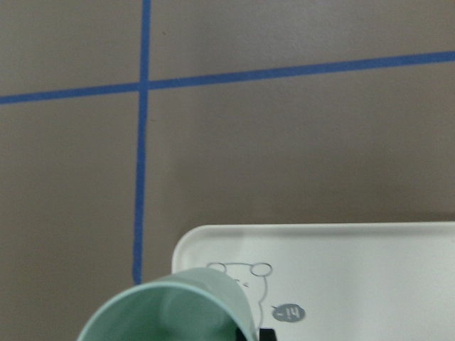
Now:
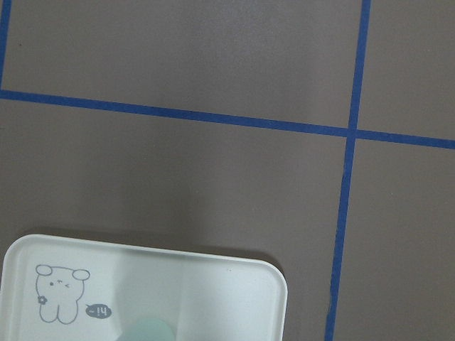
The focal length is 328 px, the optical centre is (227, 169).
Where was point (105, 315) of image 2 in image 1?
[298, 317]
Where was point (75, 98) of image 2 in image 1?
[223, 69]
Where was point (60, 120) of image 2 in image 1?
[211, 96]
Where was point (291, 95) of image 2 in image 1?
out of view
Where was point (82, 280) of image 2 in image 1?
[264, 277]
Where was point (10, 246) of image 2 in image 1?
[177, 243]
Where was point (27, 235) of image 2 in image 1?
[195, 228]
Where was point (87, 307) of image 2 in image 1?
[273, 309]
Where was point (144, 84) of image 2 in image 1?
[299, 39]
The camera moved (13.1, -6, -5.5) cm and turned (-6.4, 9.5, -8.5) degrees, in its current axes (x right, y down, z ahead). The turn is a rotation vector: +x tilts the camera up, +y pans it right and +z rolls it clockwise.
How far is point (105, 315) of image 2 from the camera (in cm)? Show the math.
In image 1: (298, 317)
Lens distortion: small
With the camera's turn undone = (298, 317) rotated by (6.4, -9.5, 8.5) degrees = (222, 277)
Disparity in x = 222 - 105 = 117 px
Pixels from centre = 222 - 227 = -5 px
Depth = (focal length × move right - pixels from centre × move ahead) / disparity = (328 × 13.1 - (-5) × (-5.5)) / 117 = (4296.8 - 27.5) / 117 = 4269.3 / 117 = 36.5 cm
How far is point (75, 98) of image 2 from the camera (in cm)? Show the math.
In image 1: (223, 69)
Lens distortion: small
With the camera's turn undone = (223, 69) rotated by (6.4, -9.5, 8.5) degrees = (185, 22)
Disparity in x = 185 - 75 = 110 px
Pixels from centre = 185 - 227 = -42 px
Depth = (focal length × move right - pixels from centre × move ahead) / disparity = (328 × 13.1 - (-42) × (-5.5)) / 110 = (4296.8 - 231) / 110 = 4065.8 / 110 = 37.0 cm
